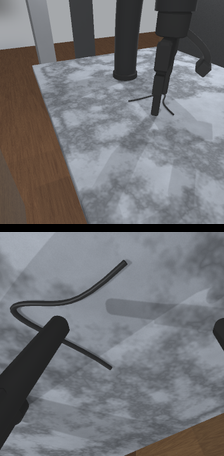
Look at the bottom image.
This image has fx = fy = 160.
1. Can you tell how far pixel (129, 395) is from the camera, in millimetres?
254 mm.
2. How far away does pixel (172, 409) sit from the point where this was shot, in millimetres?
273 mm.
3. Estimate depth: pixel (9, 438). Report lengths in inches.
15.4 in.
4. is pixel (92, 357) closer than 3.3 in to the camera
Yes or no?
No.
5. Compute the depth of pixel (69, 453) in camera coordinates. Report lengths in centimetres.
44.0 cm.
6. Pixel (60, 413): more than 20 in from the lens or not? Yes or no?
No.
